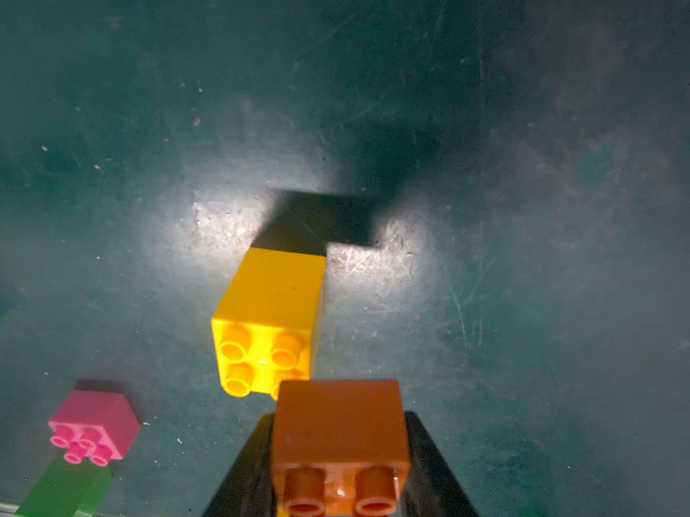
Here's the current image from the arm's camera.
Question: Viewed upside down, would the yellow brick at [266, 320] look lower in the photo than the green brick at [53, 515]?
Answer: yes

Question: When listing objects in order starting from the image's left edge, does the green brick at [53, 515] come after or before the gripper?
Answer: before

Question: The pink brick at [94, 424] would fall on which page of a book spread, right or left, if the image is printed as-is?
Answer: left

Question: If the camera were focused on the yellow brick at [266, 320], would switching to the pink brick at [94, 424] mean focusing nearer?
Answer: no

Question: If I'm facing the camera, should I look to my left or right of the pink brick at [94, 424] to find the yellow brick at [266, 320]?
Answer: left

Question: If the wrist camera were aimed at the green brick at [53, 515], which way should it pan to aim at the orange brick at [340, 449], right or left?
Answer: right

